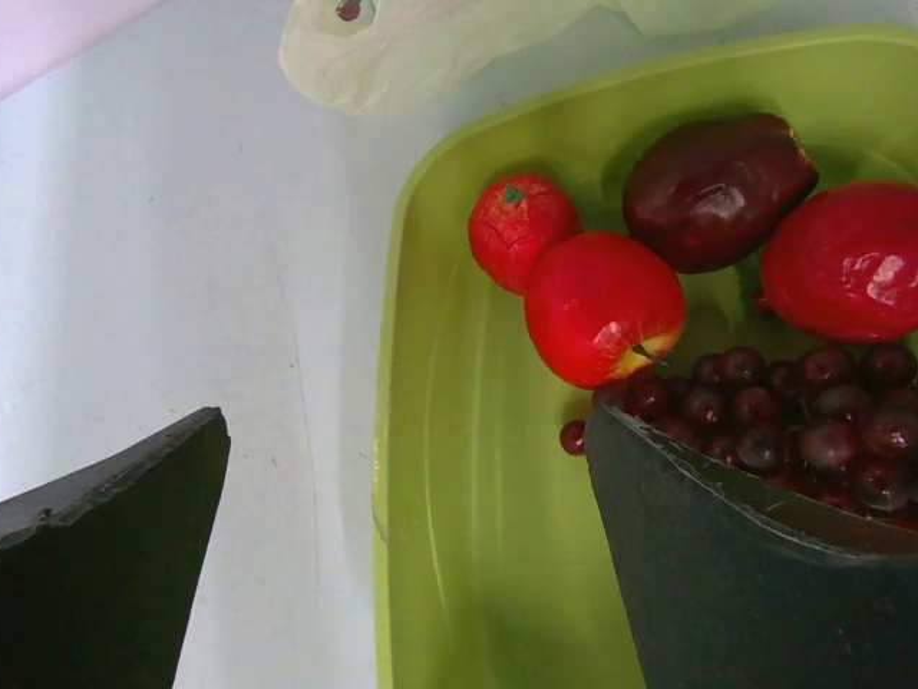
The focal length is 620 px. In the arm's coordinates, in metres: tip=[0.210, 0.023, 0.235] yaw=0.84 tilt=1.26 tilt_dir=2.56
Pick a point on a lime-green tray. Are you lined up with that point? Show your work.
Lime-green tray: pixel (441, 574)
Going straight down, the gripper lands at: (578, 500)
Gap right in the picture ≈ -0.072 m
Gap up in the picture ≈ -0.039 m
Picture right, in the arm's axes = (cos(yaw), sin(yaw)) = (cos(0.84), sin(0.84)) = (0.667, 0.745)
Picture up, in the arm's axes = (-sin(yaw), cos(yaw)) = (-0.745, 0.667)
Move = gap right * picture right + gap up * picture up = -0.072 * (0.667, 0.745) + (-0.039) * (-0.745, 0.667) = (-0.019, -0.080) m
Goal = tip + move = (0.210, 0.023) + (-0.019, -0.080) = (0.191, -0.057) m
Distance to move = sqrt((-0.019)^2 + (-0.080)^2) = 0.082 m
Lined up (within 0.02 m)? 0.082 >= 0.02, so no
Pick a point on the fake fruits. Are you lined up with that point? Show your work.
Fake fruits: pixel (603, 309)
Going straight down, the gripper lands at: (578, 500)
Gap right in the picture ≈ 0.032 m
Gap up in the picture ≈ 0.083 m
Picture right, in the arm's axes = (cos(yaw), sin(yaw)) = (cos(0.84), sin(0.84)) = (0.667, 0.745)
Picture up, in the arm's axes = (-sin(yaw), cos(yaw)) = (-0.745, 0.667)
Move = gap right * picture right + gap up * picture up = 0.032 * (0.667, 0.745) + 0.083 * (-0.745, 0.667) = (-0.040, 0.079) m
Goal = tip + move = (0.210, 0.023) + (-0.040, 0.079) = (0.170, 0.102) m
Distance to move = sqrt((-0.040)^2 + 0.079^2) = 0.089 m
Lined up (within 0.02 m)? 0.089 >= 0.02, so no
